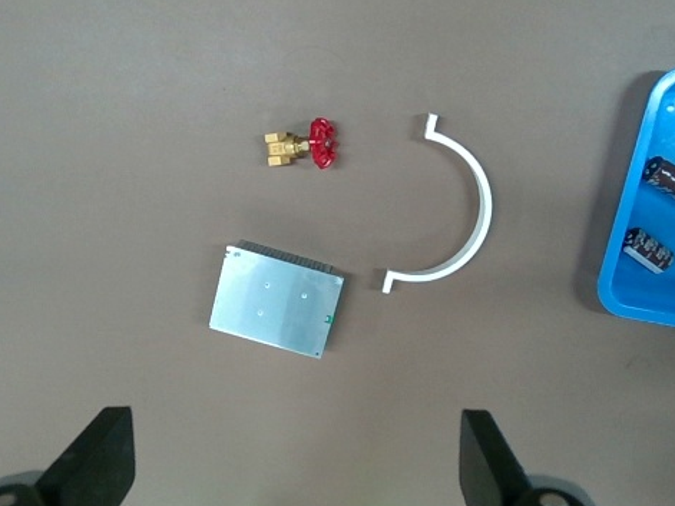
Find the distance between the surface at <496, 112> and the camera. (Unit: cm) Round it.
58 cm

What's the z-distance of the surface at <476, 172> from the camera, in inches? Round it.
23 in

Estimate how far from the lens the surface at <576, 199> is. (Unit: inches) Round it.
24 in

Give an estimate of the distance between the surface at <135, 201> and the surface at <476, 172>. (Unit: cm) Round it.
38 cm

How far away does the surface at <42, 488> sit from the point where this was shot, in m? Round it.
0.12 m

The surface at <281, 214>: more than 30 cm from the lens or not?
yep

